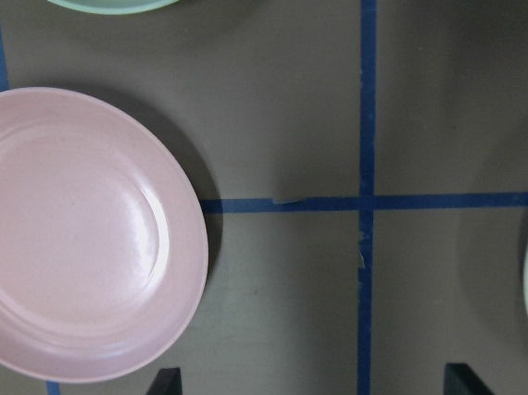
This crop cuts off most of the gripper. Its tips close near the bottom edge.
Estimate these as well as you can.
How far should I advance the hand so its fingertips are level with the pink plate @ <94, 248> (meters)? About 0.144 m along the axis.
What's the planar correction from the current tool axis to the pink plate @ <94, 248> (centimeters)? It's 14.2 cm left and 2.3 cm up in the gripper's frame.
